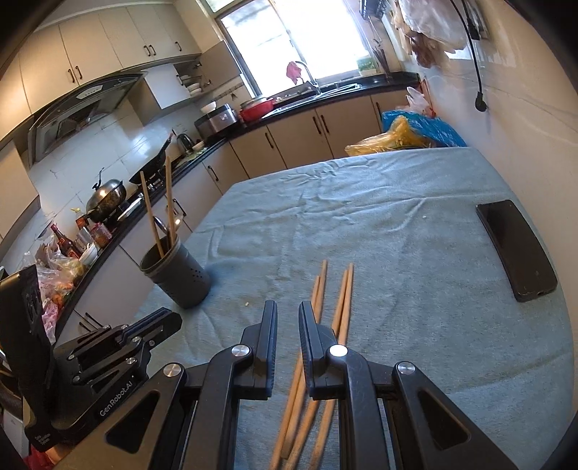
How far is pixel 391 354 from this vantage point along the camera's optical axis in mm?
173

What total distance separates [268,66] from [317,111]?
950mm

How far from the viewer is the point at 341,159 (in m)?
0.499

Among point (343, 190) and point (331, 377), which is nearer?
point (331, 377)

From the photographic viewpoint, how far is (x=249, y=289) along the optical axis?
1.015 ft

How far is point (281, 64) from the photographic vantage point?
1491mm

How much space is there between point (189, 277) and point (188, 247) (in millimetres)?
206

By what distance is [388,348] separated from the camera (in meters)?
0.179

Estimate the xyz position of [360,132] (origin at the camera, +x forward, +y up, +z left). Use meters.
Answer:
(1.220, 0.748, -0.482)

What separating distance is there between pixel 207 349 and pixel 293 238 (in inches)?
8.38

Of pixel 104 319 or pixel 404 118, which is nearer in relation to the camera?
pixel 404 118

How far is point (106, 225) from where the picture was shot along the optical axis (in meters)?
0.954

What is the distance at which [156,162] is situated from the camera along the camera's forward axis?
1.161 m

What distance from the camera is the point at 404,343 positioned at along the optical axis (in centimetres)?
17.4

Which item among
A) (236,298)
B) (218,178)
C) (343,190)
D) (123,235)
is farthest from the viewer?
(218,178)

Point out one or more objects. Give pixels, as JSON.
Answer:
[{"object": "black countertop", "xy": [395, 79]}]

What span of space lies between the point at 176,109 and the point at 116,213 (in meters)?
1.237

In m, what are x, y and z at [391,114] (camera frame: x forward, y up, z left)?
(0.703, 0.548, -0.432)
